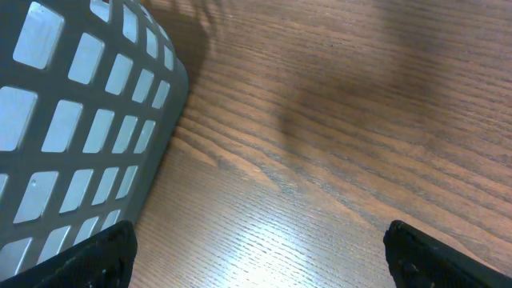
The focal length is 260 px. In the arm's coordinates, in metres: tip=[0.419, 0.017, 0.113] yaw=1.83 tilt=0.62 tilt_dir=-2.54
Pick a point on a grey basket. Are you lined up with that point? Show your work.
Grey basket: pixel (94, 82)
Spot straight below the gripper: (289, 204)
Gap right in the picture ≈ -0.081 m
Gap up in the picture ≈ 0.066 m
Picture right, in the arm's axes = (cos(yaw), sin(yaw)) = (cos(1.83), sin(1.83)) = (-0.256, 0.967)
Picture up, in the arm's axes = (-sin(yaw), cos(yaw)) = (-0.967, -0.256)
Move = gap right · picture right + gap up · picture up = -0.081 · (-0.256, 0.967) + 0.066 · (-0.967, -0.256) = (-0.043, -0.095) m
Target = tip + move = (0.419, 0.017) + (-0.043, -0.095) = (0.376, -0.078) m
Length of the move = √((-0.043)² + (-0.095)²) = 0.104 m
Lined up (within 0.02 m)? 0.104 ≥ 0.02, so no
